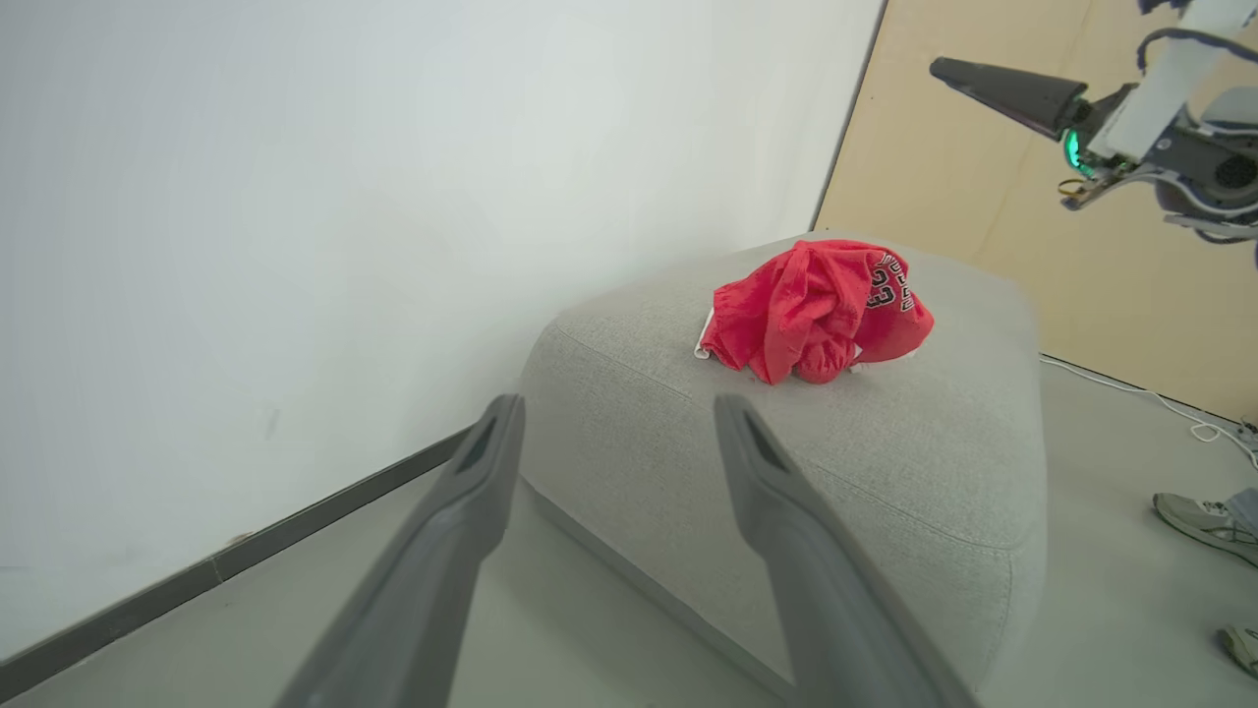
please estimate depth for the crumpled red garment located at [802, 315]
Give it in cm. Spell it out. -> Forty-one centimetres
What is the true length of the crumpled red garment located at [802, 315], not its size in pixels in cm? Spell it out. -> Twenty centimetres
